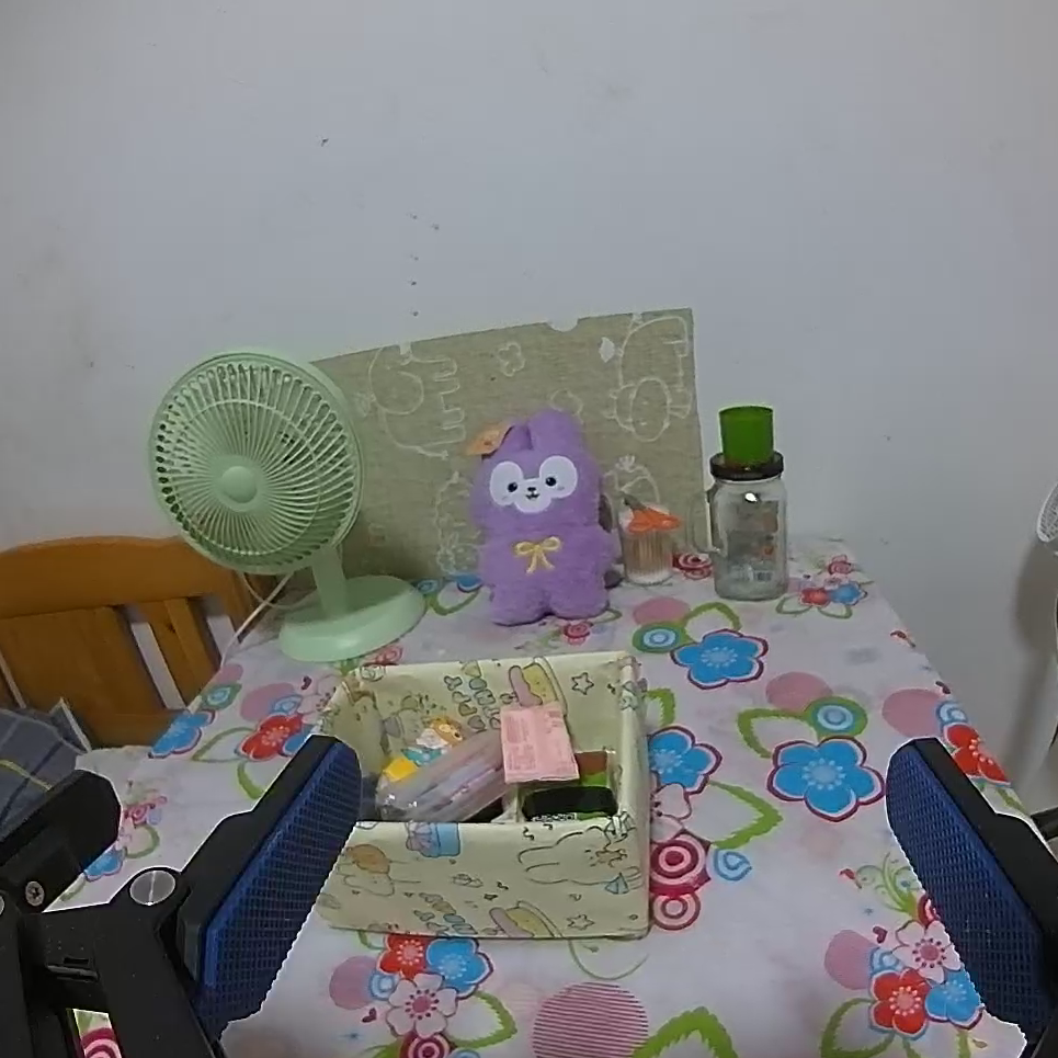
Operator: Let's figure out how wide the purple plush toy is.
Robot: From the image, the width of the purple plush toy is estimated at 125 millimeters.
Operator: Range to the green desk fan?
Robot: The green desk fan has a depth from the camera of 513 millimeters.
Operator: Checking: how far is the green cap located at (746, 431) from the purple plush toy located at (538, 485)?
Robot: The Euclidean distance from the green cap located at (746, 431) to the purple plush toy located at (538, 485) measures 213 millimeters.
